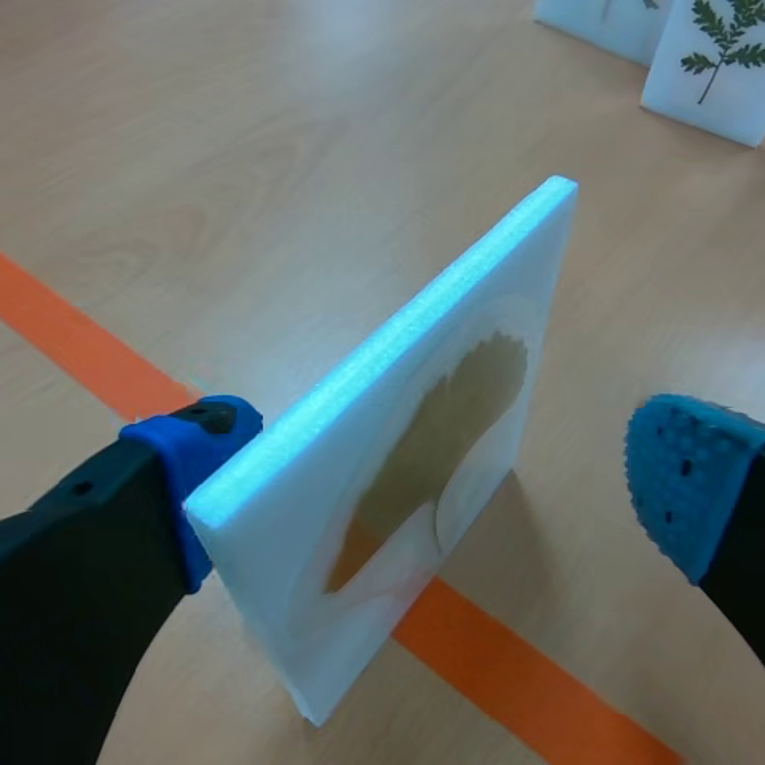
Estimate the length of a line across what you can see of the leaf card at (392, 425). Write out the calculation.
Actual size ≈ 8.9 cm
Opposite edges: (247, 623), (573, 182)
Apparent size = √((573 − 247)² + (623 − 182)²) = 548 px
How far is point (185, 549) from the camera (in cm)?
10.5
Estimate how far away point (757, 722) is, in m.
0.144
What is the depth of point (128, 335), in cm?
21.8
